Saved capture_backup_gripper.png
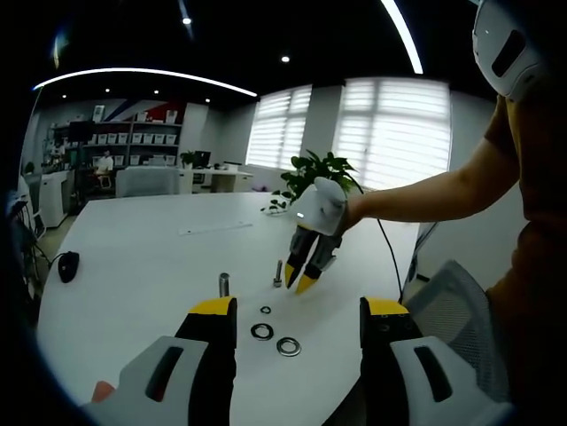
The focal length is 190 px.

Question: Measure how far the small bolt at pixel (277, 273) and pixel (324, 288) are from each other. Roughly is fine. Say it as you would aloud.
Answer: twelve centimetres

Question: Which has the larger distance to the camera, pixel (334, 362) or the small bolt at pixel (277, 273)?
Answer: the small bolt at pixel (277, 273)

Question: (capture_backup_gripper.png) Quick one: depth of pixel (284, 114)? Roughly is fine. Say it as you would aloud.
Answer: three hundred eight centimetres

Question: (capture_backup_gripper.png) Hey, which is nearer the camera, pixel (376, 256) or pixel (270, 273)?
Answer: pixel (270, 273)

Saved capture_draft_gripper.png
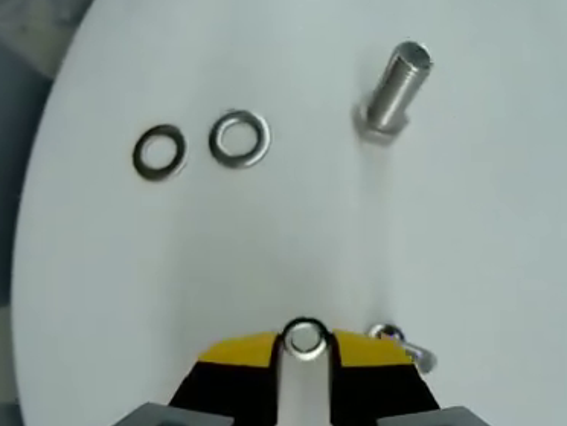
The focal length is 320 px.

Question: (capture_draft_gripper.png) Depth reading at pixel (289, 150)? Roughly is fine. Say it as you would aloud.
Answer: eighteen centimetres

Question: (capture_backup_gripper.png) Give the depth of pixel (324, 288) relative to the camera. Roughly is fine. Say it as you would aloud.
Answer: forty-one centimetres

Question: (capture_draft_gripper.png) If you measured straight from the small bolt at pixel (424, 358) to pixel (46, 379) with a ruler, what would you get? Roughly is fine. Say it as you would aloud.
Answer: twenty-three centimetres

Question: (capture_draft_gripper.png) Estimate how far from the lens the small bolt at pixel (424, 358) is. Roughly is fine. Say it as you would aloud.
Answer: fifteen centimetres

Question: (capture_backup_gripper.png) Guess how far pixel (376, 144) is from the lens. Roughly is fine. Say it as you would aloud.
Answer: two hundred five centimetres

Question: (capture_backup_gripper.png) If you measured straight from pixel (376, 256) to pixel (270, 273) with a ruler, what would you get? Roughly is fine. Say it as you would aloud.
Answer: forty-three centimetres

